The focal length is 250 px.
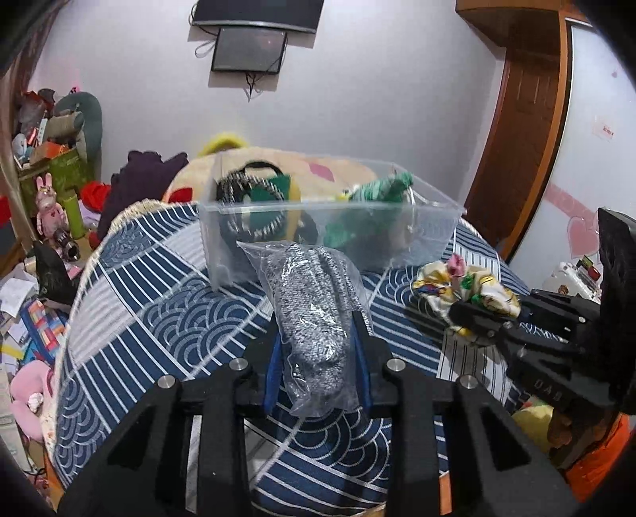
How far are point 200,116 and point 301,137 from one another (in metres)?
0.65

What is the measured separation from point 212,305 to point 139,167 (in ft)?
2.17

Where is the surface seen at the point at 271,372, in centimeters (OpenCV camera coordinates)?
(-1.7, 4.1, 7.9)

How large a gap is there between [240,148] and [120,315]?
4.683 feet

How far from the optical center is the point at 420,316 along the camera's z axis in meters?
0.20

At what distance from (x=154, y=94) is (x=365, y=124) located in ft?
4.57

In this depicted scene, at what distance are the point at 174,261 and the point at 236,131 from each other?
1.37 metres

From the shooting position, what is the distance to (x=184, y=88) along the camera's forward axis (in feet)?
3.30

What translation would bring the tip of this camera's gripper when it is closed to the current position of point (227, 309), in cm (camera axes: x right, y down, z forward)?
(-7.0, 0.5, 4.6)

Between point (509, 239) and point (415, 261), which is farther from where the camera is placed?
point (509, 239)

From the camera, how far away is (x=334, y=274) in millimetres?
116

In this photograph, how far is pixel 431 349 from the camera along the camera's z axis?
0.549 ft

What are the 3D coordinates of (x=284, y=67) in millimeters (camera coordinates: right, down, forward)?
(-201, -1118, 1113)

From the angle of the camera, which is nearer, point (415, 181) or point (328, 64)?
point (415, 181)

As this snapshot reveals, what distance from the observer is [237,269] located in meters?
0.19

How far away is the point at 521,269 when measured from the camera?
103.4cm

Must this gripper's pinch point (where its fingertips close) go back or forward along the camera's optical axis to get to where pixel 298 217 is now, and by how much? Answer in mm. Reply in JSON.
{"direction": "forward", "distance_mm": 43}

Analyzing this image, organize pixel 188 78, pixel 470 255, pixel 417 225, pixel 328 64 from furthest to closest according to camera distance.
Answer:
pixel 328 64, pixel 188 78, pixel 470 255, pixel 417 225

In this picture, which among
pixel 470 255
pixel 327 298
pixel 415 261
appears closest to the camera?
pixel 327 298

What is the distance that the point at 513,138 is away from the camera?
54.86 inches

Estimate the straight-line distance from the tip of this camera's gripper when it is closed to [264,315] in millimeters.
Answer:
65

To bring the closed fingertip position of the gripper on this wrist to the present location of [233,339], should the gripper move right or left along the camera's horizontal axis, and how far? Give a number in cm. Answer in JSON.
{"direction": "left", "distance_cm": 5.9}

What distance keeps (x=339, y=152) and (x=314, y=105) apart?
0.38 m

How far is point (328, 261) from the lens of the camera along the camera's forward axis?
0.388 feet

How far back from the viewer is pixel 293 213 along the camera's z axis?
0.560 feet

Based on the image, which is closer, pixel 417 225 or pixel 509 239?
pixel 417 225

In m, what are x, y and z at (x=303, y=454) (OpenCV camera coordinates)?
(-0.008, 0.107, 0.100)
